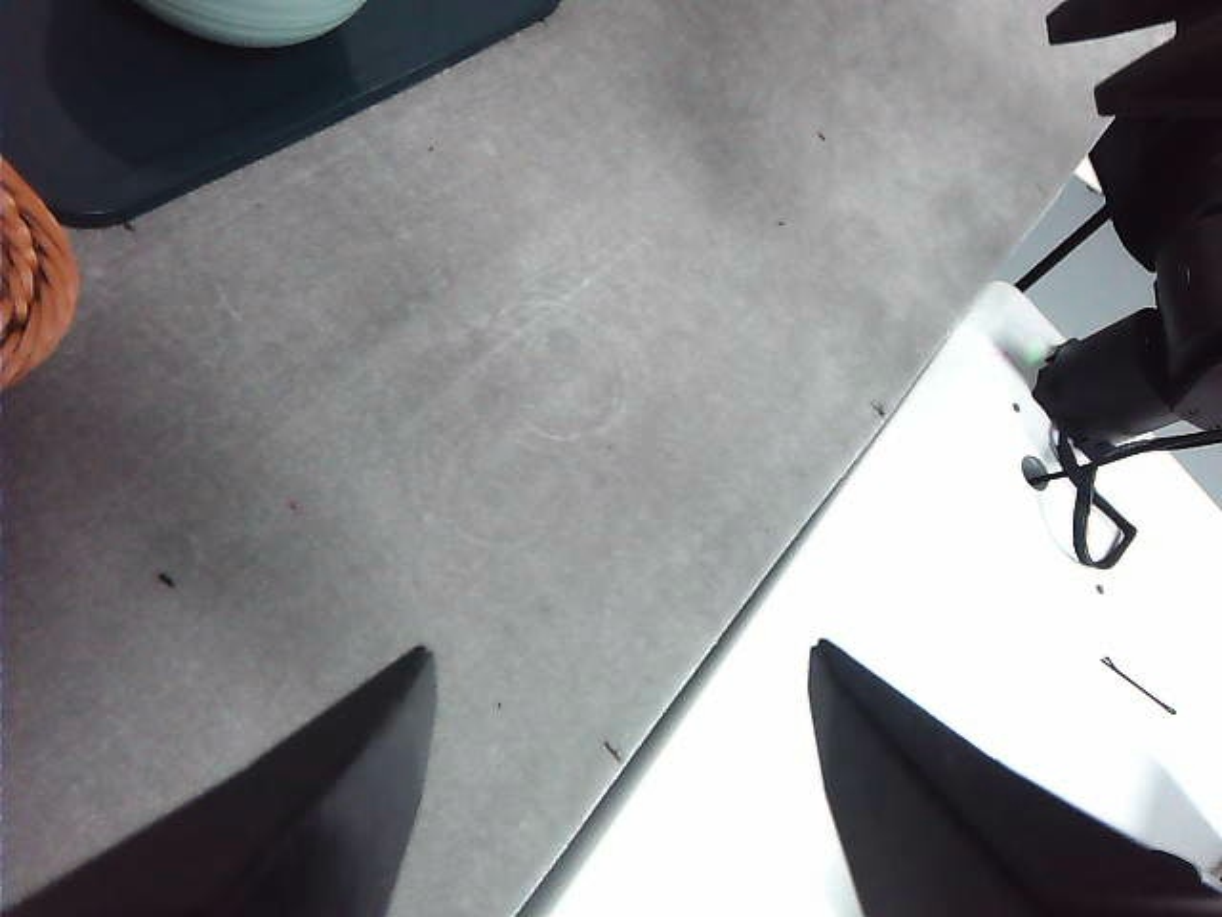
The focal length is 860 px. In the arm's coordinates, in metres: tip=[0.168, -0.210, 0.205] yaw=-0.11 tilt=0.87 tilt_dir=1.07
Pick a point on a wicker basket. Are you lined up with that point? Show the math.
Wicker basket: at (41, 281)
Where the gripper would land if lowered vertically: (392, 778)
Error right in the picture ≈ -0.113 m
Error up in the picture ≈ 0.109 m
Picture right, in the arm's axes = (cos(yaw), sin(yaw)) = (cos(-0.11), sin(-0.11)) = (0.994, -0.110)
Picture up, in the arm's axes = (-sin(yaw), cos(yaw)) = (0.110, 0.994)
Move = error right × picture right + error up × picture up = -0.113 × (0.994, -0.110) + 0.109 × (0.110, 0.994) = (-0.100, 0.121) m
Goal = tip + move = (0.168, -0.210) + (-0.100, 0.121) = (0.068, -0.089) m
Distance to move = √((-0.100)² + 0.121²) = 0.157 m
Lined up (within 0.02 m)? 0.157 ≥ 0.02, so no
